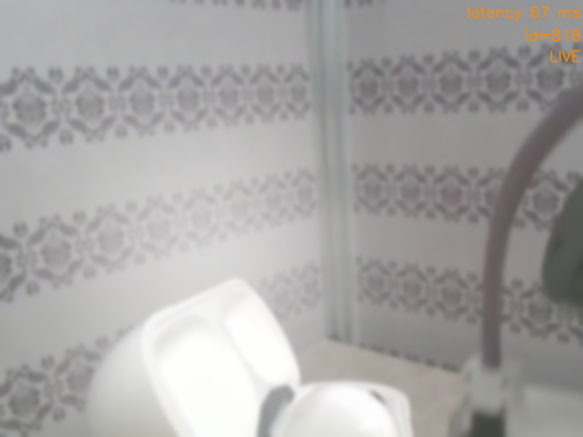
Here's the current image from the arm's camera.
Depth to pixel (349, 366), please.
0.771 m
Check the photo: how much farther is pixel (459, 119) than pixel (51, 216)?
0.140 m
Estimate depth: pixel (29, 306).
0.592 m
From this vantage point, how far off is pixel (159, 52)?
0.680 m
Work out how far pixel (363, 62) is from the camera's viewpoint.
0.824 m
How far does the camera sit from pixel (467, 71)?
0.728 m
